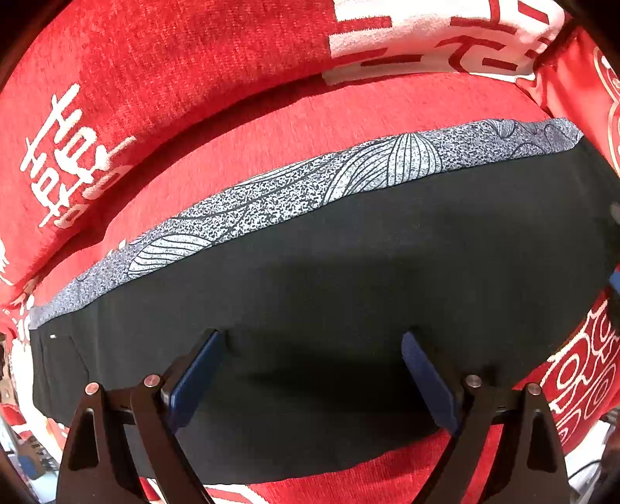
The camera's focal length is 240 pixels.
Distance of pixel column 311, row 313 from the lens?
Approximately 12.3 cm.
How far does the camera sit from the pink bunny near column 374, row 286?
Not in frame.
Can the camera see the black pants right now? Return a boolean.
True
